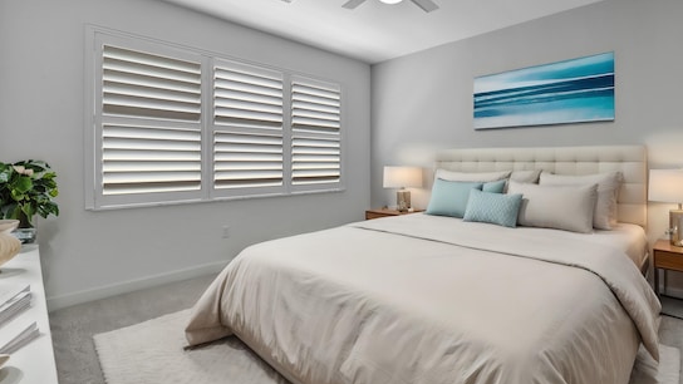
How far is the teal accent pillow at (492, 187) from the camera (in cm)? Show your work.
Endpoints: (482, 186), (505, 186)
Real size ≈ 21.4 cm
Apparent size = 505 − 482 = 23 px
Focal length ≈ 360 px
Depth = focal length × real size ÷ apparent size = 360 × 21.4 ÷ 23 = 335.0 cm
